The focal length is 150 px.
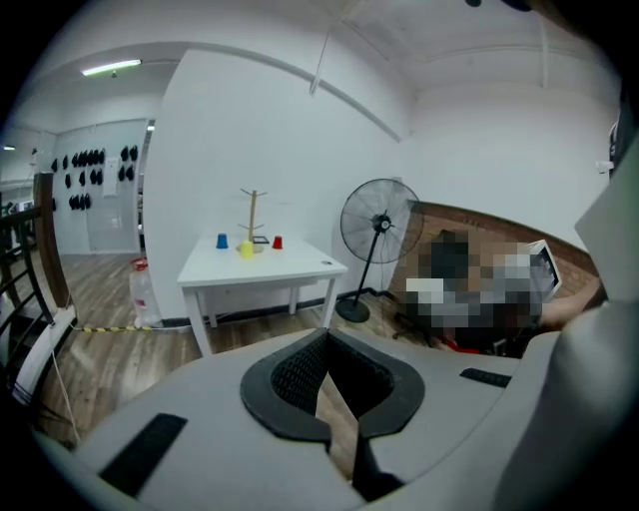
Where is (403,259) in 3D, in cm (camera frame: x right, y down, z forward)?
(114.0, 6.5, 198.6)

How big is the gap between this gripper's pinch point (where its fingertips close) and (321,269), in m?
0.677

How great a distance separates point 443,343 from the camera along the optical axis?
1328mm

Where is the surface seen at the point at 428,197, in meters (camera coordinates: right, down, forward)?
(1.301, -0.720, 1.572)

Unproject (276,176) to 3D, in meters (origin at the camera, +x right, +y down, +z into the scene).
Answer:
(-0.351, -0.593, 1.024)

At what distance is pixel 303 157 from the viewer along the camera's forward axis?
3.521ft

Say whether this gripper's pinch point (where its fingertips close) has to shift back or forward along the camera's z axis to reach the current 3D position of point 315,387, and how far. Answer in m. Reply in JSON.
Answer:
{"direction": "back", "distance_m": 0.028}

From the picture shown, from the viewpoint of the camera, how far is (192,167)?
2.300 feet

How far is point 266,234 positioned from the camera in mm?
1139

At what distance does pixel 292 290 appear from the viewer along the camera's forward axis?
1.410 metres

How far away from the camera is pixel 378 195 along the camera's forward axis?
1277 millimetres

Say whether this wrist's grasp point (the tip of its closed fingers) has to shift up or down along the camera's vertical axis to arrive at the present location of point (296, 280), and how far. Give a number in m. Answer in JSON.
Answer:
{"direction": "down", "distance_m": 0.069}

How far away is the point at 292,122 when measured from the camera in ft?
3.007

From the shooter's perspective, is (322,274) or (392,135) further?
(392,135)

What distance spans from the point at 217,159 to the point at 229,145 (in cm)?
12.3

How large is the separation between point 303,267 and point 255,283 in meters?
0.254

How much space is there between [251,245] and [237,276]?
24.2cm

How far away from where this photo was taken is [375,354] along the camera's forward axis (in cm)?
6.8

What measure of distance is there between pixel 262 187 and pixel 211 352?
1.082 m

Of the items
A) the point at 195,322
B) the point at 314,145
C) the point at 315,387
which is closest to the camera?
the point at 315,387

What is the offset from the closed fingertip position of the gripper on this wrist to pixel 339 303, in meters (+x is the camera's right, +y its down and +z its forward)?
(0.196, 0.534, 1.658)

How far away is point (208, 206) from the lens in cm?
84.5

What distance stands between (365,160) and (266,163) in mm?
1023

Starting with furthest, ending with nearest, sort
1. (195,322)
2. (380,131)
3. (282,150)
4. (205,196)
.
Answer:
(380,131), (282,150), (205,196), (195,322)

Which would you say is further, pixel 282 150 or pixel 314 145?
pixel 314 145

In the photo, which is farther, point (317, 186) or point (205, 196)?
point (317, 186)

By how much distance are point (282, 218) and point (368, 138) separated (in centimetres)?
124.6
